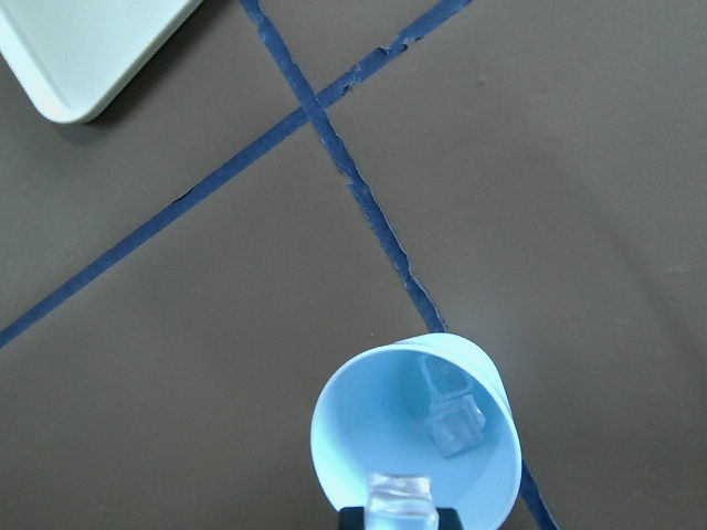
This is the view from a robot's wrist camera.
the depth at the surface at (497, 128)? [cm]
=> 25 cm
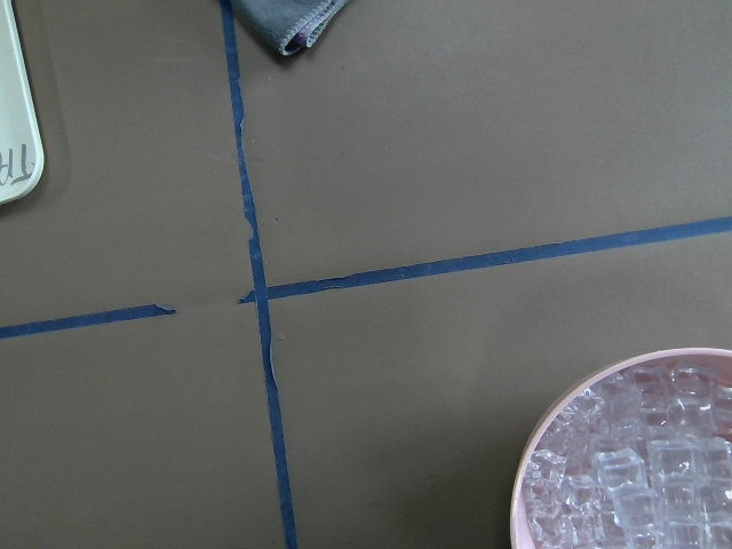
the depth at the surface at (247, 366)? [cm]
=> 42 cm
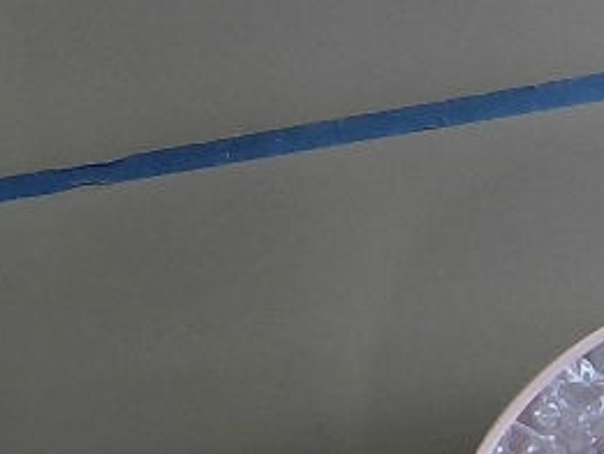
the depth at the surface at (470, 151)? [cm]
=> 41 cm
